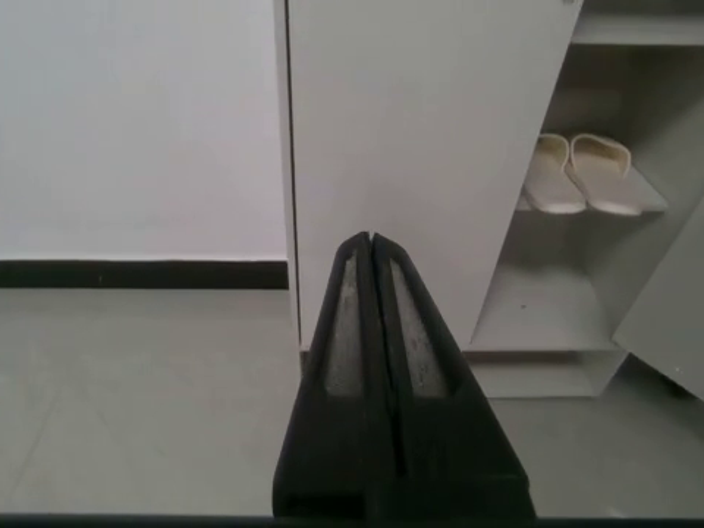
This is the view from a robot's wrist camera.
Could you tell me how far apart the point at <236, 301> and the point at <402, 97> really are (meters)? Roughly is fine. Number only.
0.57
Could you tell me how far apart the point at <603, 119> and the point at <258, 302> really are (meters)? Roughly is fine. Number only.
0.63
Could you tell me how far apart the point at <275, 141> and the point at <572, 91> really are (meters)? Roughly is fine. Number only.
0.44
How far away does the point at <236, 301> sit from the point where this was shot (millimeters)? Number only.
886
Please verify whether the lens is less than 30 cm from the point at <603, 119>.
no
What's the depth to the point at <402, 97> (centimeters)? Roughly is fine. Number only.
42
